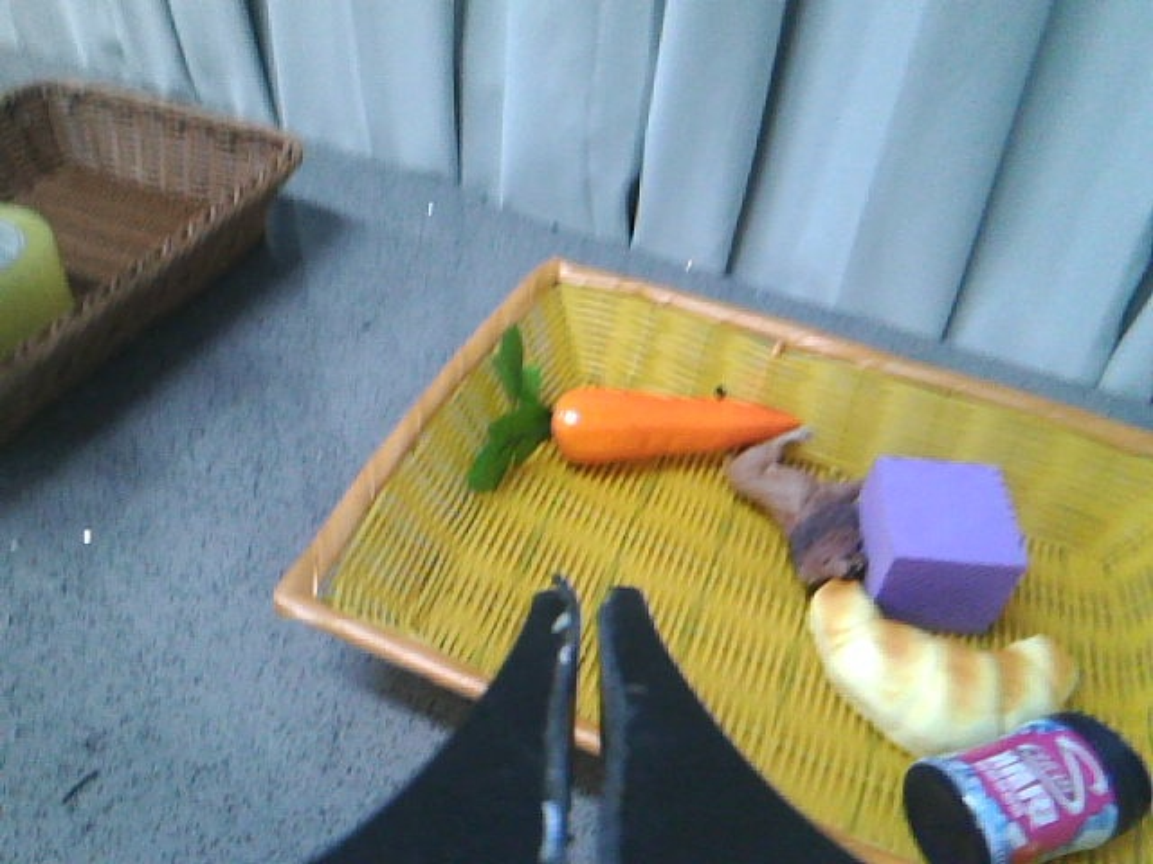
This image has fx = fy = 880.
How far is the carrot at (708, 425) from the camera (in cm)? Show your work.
Physical size ≈ 13.9 cm
Opposite edges: (552, 425), (798, 425)
Apparent size = 798 - 552 = 246 px
Distance = focal length * physical size / apparent size = 880 * 13.9 / 246 = 49.7 cm
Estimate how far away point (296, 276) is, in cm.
62.1
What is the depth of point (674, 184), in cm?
63.2
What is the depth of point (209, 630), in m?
0.408
